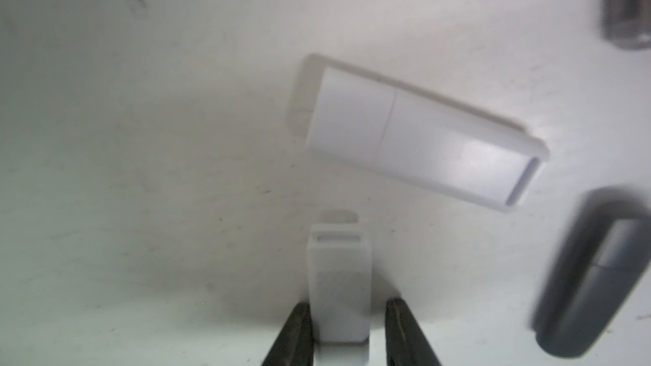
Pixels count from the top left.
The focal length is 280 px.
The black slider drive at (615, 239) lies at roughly 7.2 centimeters from the camera.
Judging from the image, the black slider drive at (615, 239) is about 5.2 centimeters long.
